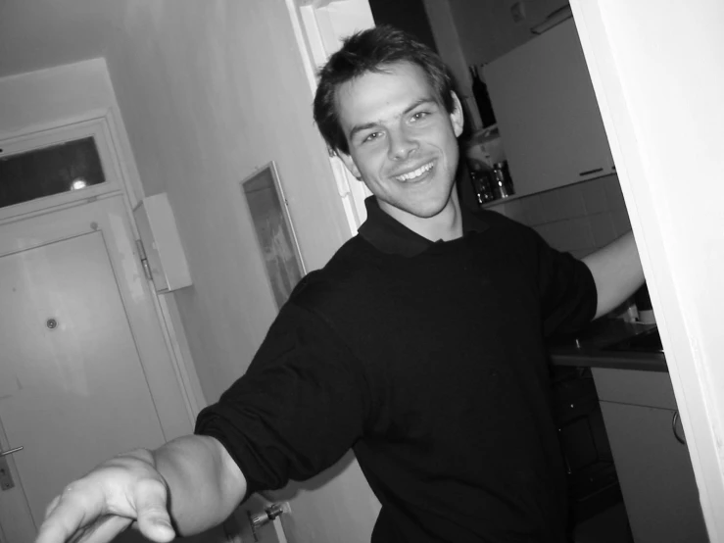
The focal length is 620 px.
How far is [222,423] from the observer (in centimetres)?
79

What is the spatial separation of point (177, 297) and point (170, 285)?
30 cm

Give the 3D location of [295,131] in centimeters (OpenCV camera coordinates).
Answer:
(-16, -34, 153)

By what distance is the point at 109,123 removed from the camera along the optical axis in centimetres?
324

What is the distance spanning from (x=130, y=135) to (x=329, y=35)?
6.93 ft

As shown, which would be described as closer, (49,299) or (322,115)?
(322,115)

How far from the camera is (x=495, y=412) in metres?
1.02

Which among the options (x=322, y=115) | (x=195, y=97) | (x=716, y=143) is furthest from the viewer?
(x=195, y=97)

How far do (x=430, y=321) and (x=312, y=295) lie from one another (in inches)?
7.9

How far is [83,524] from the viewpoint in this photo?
568mm

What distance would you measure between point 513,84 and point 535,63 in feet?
0.59

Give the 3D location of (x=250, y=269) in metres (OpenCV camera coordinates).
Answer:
(-0.38, -0.01, 2.09)

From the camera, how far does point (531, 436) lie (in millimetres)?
1042

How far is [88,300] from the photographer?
3219 millimetres

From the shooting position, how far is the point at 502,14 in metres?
3.24

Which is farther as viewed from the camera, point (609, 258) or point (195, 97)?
point (195, 97)

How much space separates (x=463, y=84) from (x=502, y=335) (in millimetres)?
2586

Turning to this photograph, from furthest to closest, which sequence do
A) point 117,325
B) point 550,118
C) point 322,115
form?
point 117,325
point 550,118
point 322,115

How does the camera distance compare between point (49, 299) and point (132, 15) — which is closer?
point (132, 15)

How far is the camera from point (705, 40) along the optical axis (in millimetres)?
619

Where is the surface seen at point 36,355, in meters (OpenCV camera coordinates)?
(-1.63, 0.42, 3.12)

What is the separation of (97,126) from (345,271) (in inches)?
107

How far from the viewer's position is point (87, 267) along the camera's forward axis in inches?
127
